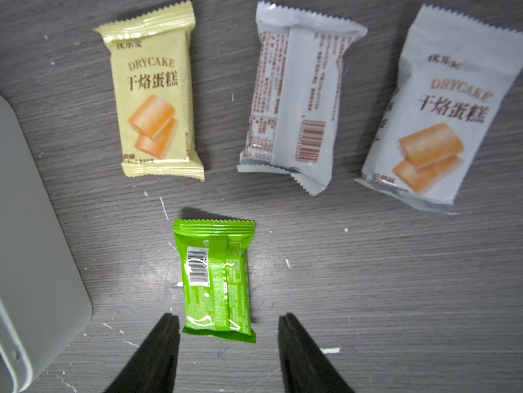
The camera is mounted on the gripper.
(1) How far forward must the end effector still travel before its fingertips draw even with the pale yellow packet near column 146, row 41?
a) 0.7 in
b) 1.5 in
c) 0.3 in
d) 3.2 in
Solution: d
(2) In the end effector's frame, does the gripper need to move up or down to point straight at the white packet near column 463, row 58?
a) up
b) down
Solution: a
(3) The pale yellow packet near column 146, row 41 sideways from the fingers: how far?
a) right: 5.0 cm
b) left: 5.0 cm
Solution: b
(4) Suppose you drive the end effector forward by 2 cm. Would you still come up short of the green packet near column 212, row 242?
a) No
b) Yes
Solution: b
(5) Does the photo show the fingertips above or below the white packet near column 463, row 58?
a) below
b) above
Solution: a
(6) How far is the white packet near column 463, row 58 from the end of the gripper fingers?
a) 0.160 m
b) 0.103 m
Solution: a
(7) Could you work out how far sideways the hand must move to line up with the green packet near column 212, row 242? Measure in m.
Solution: Left: 0.017 m.
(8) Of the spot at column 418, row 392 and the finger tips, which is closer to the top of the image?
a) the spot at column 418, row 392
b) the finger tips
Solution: b
